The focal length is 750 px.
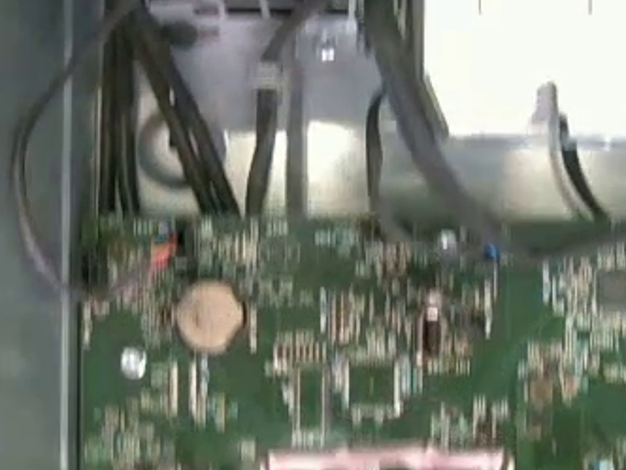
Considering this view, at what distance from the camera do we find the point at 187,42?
25.3cm

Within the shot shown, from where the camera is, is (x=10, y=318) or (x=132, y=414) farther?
(x=132, y=414)

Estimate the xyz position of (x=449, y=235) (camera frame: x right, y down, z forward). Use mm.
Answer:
(42, 0, 228)

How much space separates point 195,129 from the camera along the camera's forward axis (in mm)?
242

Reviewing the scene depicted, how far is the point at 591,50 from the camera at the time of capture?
0.15 meters

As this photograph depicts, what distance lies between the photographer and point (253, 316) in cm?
22.9

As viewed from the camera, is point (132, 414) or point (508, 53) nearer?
point (508, 53)

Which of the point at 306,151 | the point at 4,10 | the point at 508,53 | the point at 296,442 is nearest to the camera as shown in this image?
the point at 508,53

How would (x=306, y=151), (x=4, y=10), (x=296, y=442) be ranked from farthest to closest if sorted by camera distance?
1. (x=306, y=151)
2. (x=296, y=442)
3. (x=4, y=10)

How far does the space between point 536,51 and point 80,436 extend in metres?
0.17

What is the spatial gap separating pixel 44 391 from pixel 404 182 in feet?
0.41

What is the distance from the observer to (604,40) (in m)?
0.15

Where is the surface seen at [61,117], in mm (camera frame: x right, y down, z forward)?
(-73, -34, 223)

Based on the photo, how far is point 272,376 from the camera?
22.8 centimetres

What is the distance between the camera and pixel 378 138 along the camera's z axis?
243 millimetres

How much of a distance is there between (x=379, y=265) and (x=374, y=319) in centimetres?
1.7

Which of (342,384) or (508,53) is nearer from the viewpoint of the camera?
(508,53)

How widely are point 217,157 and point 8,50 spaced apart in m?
0.07

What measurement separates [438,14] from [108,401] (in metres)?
0.15

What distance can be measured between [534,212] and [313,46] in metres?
0.09

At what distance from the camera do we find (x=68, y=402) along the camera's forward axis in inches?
8.87

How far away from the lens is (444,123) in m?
0.15

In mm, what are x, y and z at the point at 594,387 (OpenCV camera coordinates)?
(87, 47, 224)
